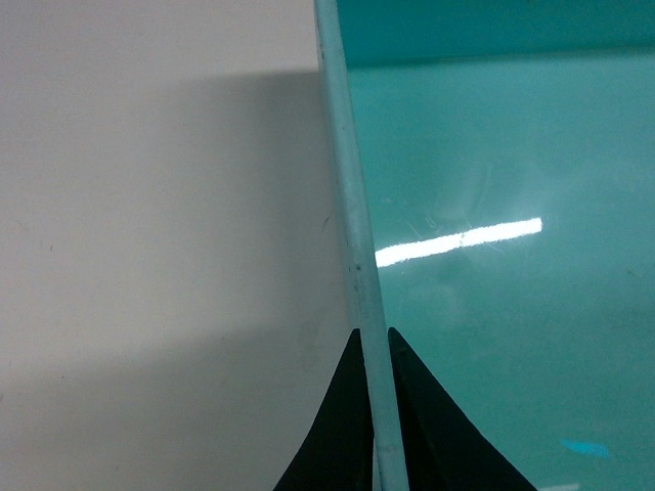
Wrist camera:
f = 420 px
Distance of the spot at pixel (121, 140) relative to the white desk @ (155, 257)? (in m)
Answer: 0.053 metres
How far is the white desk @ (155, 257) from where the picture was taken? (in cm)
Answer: 16.5 centimetres
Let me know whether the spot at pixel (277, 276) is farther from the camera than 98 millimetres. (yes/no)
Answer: Yes
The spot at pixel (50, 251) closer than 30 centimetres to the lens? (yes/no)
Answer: Yes
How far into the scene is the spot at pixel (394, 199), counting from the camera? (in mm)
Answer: 163 millimetres
